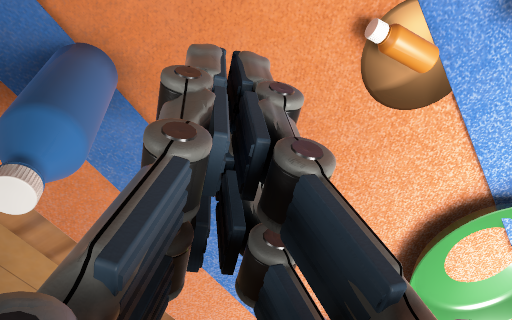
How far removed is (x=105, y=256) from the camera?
0.200 feet

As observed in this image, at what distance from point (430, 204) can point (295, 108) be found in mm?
616

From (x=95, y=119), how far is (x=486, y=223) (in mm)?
629

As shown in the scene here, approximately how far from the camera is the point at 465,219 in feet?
2.172

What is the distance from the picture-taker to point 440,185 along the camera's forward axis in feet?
2.145

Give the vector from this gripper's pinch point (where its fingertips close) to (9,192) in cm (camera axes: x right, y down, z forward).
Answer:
(-16.4, 3.3, 15.9)

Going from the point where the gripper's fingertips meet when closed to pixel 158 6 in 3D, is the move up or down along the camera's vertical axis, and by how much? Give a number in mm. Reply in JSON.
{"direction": "up", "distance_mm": 158}

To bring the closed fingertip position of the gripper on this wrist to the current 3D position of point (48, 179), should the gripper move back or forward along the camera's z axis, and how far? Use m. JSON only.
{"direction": "forward", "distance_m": 0.199}

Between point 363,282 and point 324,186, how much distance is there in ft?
0.074

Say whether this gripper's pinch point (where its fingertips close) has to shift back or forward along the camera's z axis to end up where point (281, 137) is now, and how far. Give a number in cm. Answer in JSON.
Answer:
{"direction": "back", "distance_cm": 4.0}

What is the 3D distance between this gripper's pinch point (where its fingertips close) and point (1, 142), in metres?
0.270

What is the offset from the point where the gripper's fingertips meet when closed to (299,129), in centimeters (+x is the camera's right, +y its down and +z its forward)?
(7.1, -3.1, 42.5)

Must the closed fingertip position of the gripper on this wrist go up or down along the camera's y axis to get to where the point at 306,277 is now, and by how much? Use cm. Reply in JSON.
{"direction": "down", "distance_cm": 3.5}

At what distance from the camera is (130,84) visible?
0.514 meters

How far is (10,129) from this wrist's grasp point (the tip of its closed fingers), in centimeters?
26.5

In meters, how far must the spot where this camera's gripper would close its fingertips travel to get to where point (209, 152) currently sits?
0.055

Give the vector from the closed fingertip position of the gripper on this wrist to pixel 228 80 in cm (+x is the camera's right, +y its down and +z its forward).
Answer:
(0.3, -1.8, 0.4)

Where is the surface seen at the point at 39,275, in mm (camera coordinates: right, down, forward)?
(-870, 464, 1716)

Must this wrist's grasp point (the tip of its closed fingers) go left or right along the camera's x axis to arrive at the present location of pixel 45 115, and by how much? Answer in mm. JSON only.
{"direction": "left", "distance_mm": 158}

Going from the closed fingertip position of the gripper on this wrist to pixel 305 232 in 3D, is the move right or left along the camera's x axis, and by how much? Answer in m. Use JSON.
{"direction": "right", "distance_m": 0.023}
